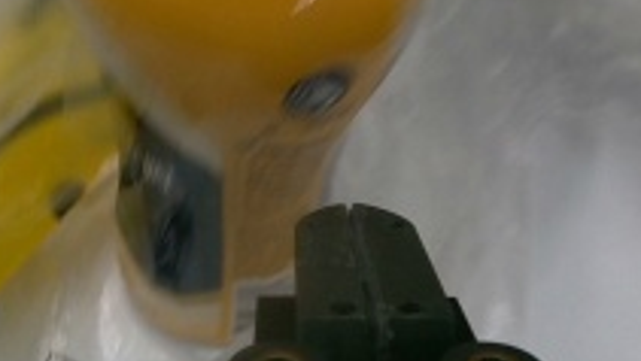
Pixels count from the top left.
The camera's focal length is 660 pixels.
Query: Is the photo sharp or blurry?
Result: Blurry
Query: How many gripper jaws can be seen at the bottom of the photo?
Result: There are two gripper jaws.
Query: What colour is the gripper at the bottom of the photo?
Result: Black or very dark grey
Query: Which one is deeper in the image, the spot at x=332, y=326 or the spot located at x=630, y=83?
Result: The spot located at x=630, y=83.
